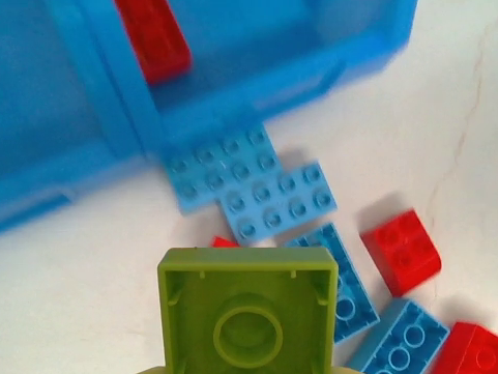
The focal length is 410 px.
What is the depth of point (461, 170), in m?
0.275
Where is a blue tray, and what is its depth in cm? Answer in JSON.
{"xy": [34, 105], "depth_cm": 23.6}
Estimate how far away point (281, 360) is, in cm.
7.9
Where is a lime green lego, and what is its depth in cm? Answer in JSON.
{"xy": [249, 312], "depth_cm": 7.7}
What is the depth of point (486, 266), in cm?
27.0
